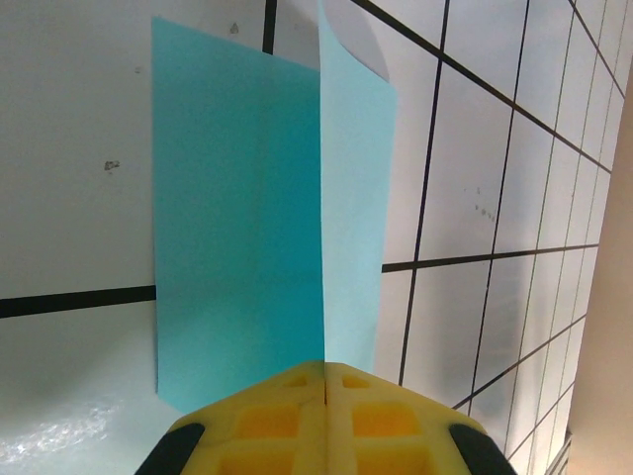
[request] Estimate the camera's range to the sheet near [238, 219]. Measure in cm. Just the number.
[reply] 11.6
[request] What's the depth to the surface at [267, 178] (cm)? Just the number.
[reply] 12.1
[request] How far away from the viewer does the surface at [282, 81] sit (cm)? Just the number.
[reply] 12.0
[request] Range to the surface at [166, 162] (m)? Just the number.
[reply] 0.099
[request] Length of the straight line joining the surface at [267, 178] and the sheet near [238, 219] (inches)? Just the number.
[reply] 0.6
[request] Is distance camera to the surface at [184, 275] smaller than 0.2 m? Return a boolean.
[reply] True
